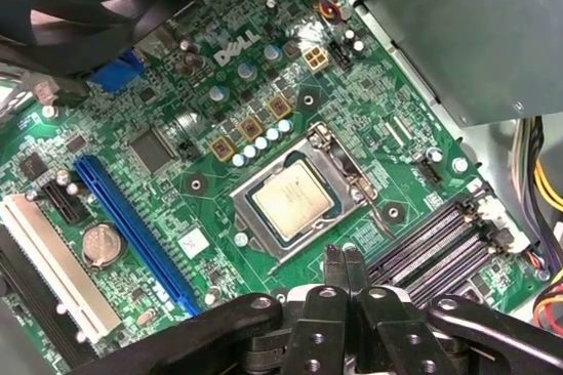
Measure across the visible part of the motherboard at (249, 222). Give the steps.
True size ≈ 24.5 cm
Edge pixels: (44, 357), (428, 105)
Size in pixels = √((428 − 44)² + (357 − 105)²) = 459 px
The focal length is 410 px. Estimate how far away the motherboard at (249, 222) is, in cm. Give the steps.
Distance from the camera = focal length × true size / size in pixels = 410 × 24.5 / 459 = 21.9 cm
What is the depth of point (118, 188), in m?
0.217
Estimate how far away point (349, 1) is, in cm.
23.0
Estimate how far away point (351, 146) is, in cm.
21.8
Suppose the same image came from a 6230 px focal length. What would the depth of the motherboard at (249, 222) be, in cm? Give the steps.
Distance from the camera = focal length × true size / size in pixels = 6230 × 24.5 / 459 = 332.5 cm
